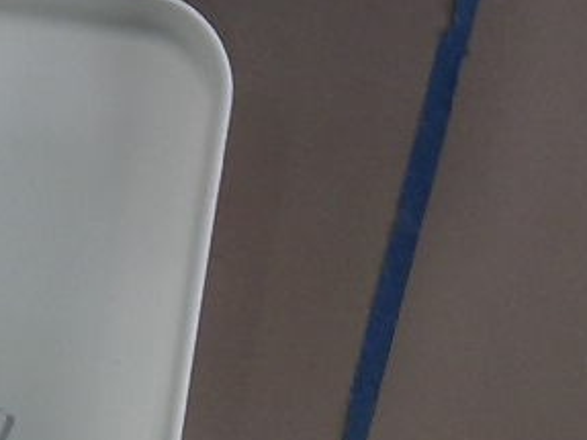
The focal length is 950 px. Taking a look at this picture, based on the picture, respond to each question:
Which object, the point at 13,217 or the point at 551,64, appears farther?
the point at 551,64

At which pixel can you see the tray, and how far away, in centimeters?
[31, 185], 32.1 centimeters

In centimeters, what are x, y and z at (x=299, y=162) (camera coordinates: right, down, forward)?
(0.2, -2.0, 33.6)

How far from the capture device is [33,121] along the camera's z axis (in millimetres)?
321

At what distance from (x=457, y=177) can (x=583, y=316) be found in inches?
2.64

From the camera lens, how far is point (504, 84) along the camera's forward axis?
34.7cm

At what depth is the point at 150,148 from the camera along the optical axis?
32.7cm

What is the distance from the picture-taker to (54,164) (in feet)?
1.056

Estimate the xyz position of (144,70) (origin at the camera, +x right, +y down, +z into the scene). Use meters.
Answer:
(-0.051, -0.051, 0.327)

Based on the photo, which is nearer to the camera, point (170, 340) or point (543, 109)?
point (170, 340)

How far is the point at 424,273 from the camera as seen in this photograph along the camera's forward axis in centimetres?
34.2

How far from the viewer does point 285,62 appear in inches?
13.21

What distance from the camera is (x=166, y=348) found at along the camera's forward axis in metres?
0.326

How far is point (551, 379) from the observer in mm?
349

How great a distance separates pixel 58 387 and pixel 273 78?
13.1 cm

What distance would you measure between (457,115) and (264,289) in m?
0.090

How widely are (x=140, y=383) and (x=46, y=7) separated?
0.133 metres
